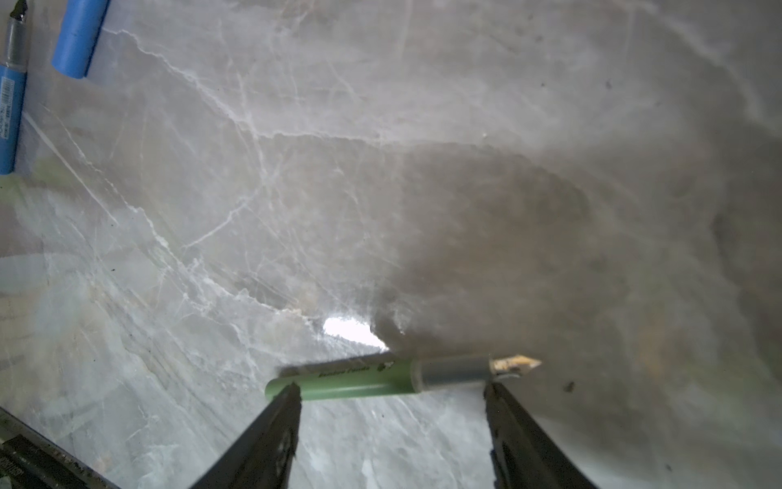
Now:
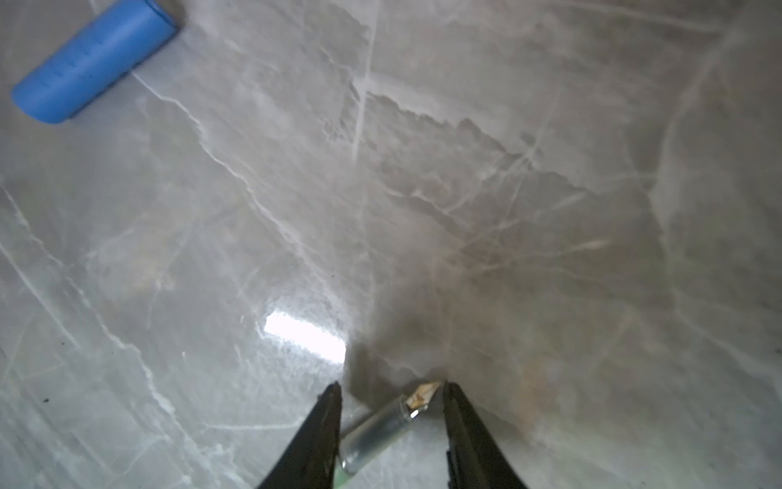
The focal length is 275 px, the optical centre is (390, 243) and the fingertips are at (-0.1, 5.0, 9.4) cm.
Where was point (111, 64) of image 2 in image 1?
[88, 23]
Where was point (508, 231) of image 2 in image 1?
out of view
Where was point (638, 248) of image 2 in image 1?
out of view
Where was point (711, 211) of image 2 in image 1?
out of view
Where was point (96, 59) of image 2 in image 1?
[79, 19]
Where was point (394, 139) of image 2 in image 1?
out of view
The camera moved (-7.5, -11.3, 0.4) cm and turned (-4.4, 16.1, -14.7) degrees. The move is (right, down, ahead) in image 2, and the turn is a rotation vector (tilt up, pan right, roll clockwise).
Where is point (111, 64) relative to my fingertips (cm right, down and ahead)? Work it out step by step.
Match in image 1: (88, 23)
Lens distortion: small
Without the rotation = (88, 23) rotated by (4.4, -16.1, 14.7) degrees = (-91, -269)
Disparity in y = -269 - 64 = -333 px
Pixels from centre = -269 - 243 = -512 px
Depth = (focal length * move down - pixels from centre * move ahead) / disparity = (275 * (-11.3) - (-512) * 0.4) / (-333) = (-3107.5 - (-204.8)) / (-333) = -2902.7 / (-333) = 8.7 cm
Right of the camera ≈ -8.8 cm
Down from the camera ≈ -5.3 cm
Offset = (right, down, depth) - fingertips = (-8.8, -5.3, 8.7) - (-0.1, 5.0, 9.4) = (-8.7, -10.3, -0.7) cm
Would the fingertips close on that exact spot? no
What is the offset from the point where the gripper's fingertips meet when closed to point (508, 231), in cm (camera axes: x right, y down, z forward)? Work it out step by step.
Match in image 1: out of view, so can't triangulate
Depth ≈ 9.0 cm
Right of the camera = (x - centre x) * depth / focal length = (508 - 390) * 9.0 / 275 = 3.9 cm
Down from the camera = (y - centre y) * depth / focal length = (231 - 243) * 9.0 / 275 = -0.4 cm
Offset = (right, down, depth) - fingertips = (3.9, -0.4, 9.0) - (-0.1, 5.0, 9.4) = (4.0, -5.4, -0.4) cm
Would the fingertips close on that exact spot? no
